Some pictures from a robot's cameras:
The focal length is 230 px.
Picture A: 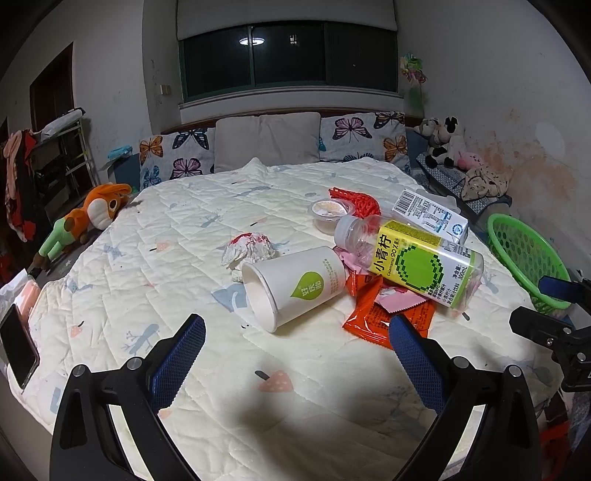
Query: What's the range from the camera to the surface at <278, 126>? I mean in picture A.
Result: 42.6 inches.
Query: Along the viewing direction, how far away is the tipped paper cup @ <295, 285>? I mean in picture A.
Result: 7.2 inches.
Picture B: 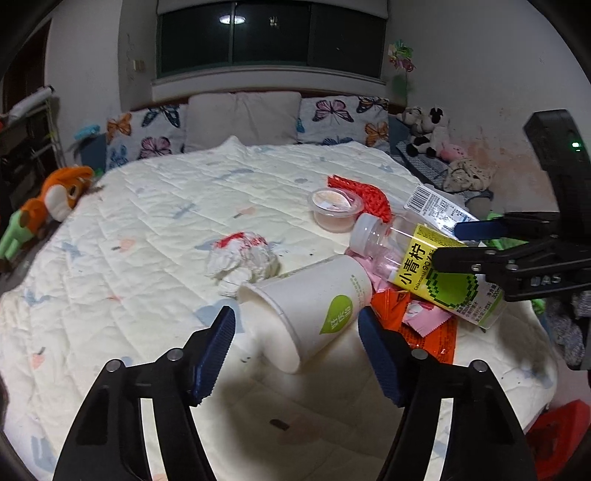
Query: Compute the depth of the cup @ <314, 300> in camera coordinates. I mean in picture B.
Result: 5.2 inches.
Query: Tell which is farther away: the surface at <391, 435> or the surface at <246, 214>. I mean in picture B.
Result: The surface at <246, 214>.
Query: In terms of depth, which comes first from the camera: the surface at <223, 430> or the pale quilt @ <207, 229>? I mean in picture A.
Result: The surface at <223, 430>.
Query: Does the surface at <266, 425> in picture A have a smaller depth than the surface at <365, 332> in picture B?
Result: No.
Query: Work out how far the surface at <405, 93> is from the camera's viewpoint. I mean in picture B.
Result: 52.2 inches.
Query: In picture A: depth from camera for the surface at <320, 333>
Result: 8.1 inches.
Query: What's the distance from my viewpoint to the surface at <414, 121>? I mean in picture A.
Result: 47.5 inches.
